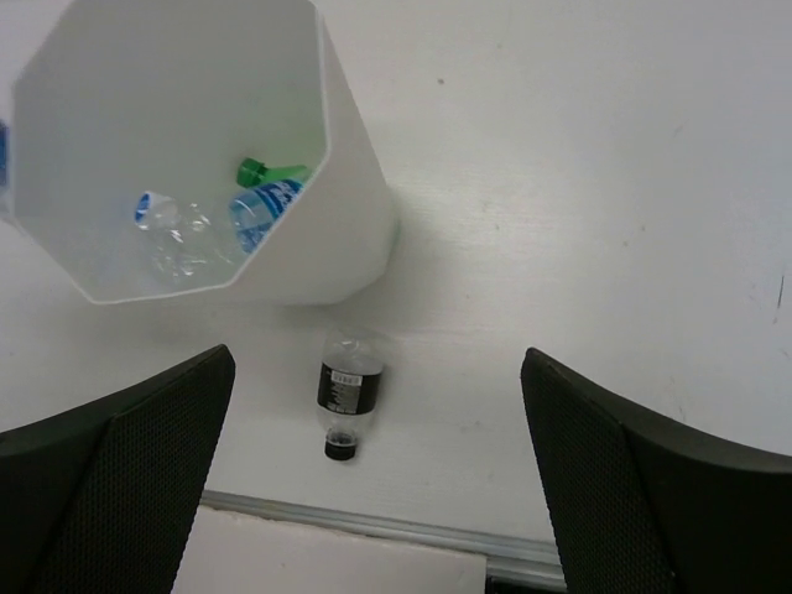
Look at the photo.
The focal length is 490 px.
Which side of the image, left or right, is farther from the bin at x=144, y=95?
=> Right
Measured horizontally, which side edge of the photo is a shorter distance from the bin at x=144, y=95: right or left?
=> Left
